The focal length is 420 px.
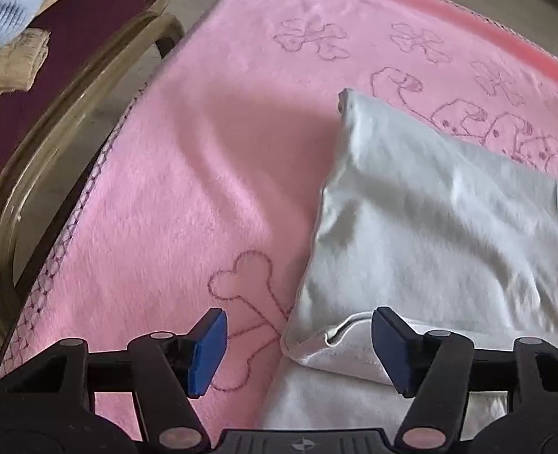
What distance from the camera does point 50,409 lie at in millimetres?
64

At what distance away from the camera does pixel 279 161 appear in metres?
0.260

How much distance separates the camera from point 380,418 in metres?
0.185

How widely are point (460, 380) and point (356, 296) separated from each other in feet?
0.453

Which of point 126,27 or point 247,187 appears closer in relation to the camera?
point 247,187

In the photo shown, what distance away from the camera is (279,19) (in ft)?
1.123

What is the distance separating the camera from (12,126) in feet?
0.649

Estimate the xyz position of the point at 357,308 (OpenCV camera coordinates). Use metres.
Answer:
(0.040, 0.042, 0.210)

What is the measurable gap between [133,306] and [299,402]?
0.308 feet

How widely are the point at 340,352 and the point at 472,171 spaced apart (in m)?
0.159

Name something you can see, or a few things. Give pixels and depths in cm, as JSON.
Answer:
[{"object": "pink blanket", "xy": [218, 158], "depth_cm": 25.2}, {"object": "white garment", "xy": [457, 215], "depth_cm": 24.7}]

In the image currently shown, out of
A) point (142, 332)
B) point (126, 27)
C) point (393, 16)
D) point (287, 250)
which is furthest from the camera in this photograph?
point (393, 16)

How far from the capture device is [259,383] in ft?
0.630

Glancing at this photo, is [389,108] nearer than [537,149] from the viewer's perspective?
Yes

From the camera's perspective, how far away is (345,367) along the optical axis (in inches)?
7.56

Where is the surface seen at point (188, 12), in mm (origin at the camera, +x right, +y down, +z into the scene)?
(-231, -527, 918)

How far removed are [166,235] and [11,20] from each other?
0.468 feet

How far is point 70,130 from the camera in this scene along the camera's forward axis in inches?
9.34
